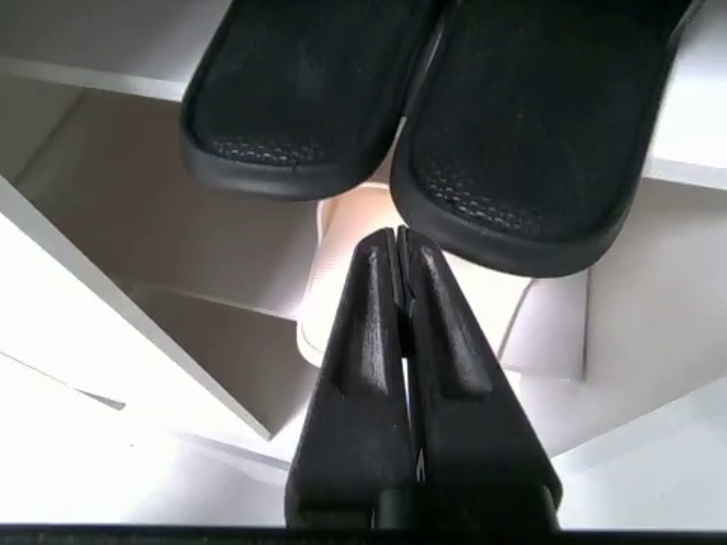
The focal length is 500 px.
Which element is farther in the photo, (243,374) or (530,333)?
(243,374)

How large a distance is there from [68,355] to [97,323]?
15.6 centimetres

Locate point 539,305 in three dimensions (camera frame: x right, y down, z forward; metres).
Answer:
(0.143, 0.026, 0.401)

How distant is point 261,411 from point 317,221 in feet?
0.936

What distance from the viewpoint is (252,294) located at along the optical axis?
0.416 m

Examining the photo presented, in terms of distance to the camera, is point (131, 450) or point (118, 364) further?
point (131, 450)

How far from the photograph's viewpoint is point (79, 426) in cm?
77.1

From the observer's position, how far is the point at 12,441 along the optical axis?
0.765 m

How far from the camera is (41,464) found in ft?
2.452

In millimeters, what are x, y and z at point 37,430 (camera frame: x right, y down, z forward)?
(-512, 248, 772)

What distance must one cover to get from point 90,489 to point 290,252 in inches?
22.19

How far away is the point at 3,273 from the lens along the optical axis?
302mm

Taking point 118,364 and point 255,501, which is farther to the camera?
point 255,501

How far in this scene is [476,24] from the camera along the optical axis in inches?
7.48

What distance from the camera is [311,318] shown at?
0.393 m

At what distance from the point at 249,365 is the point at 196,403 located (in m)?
0.109

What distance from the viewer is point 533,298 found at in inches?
15.83
